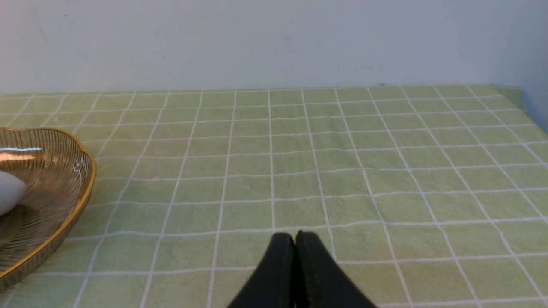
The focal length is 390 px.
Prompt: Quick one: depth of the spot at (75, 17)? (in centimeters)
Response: Approx. 50.3 cm

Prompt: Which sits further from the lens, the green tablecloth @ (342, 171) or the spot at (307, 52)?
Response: The spot at (307, 52)

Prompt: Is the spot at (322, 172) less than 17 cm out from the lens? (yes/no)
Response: No

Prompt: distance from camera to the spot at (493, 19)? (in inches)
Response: Approx. 20.9 in

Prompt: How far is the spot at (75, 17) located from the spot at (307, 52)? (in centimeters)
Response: Approx. 30.7 cm

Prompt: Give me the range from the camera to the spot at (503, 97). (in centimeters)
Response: Approx. 54.1 cm

